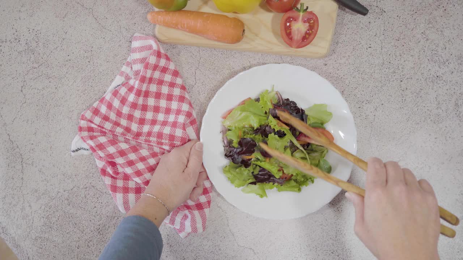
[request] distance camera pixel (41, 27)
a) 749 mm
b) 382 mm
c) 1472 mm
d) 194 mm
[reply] a
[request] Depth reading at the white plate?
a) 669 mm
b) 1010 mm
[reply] a
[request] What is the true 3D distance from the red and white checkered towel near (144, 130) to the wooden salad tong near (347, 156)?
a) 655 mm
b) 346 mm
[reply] b
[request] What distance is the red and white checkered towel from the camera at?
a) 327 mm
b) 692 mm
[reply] b
